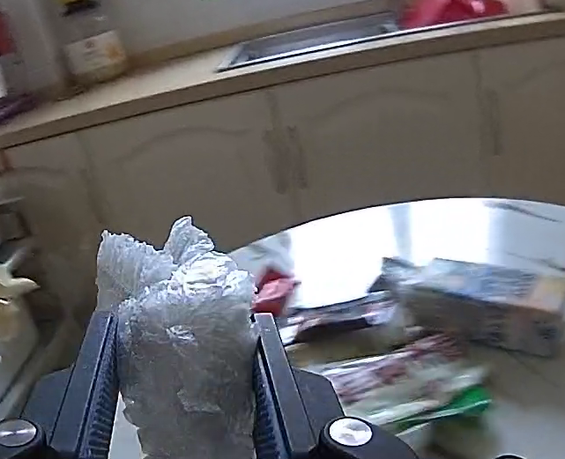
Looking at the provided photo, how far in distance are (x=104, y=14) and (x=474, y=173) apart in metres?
1.09

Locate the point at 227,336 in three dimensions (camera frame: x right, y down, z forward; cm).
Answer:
(-1.1, 2.2, 11.2)

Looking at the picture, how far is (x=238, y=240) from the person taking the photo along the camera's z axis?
115.5cm

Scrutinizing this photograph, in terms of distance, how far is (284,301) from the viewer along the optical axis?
0.47 meters

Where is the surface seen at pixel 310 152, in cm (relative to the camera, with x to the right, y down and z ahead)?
(5.7, -14.9, 106.2)

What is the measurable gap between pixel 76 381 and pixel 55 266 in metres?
1.14

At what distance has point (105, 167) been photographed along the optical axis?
1100mm

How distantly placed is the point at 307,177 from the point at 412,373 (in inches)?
30.48

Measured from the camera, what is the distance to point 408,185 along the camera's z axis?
3.546 ft

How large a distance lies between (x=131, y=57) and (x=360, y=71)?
0.80m

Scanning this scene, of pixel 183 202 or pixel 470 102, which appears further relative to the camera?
pixel 183 202

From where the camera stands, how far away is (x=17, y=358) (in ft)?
3.20

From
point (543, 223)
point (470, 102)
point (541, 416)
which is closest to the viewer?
point (541, 416)

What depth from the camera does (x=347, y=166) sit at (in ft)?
3.50

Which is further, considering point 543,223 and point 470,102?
point 470,102

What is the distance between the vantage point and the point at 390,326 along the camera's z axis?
394 millimetres

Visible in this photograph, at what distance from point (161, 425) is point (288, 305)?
1.146 ft

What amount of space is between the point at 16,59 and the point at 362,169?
944 mm

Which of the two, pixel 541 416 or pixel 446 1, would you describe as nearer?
pixel 541 416

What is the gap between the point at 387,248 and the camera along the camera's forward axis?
20.04 inches

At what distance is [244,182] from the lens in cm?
109.6

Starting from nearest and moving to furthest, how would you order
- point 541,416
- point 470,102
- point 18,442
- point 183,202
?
point 18,442, point 541,416, point 470,102, point 183,202

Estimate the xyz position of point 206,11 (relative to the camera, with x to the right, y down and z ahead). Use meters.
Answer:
(-0.198, -0.611, 1.432)
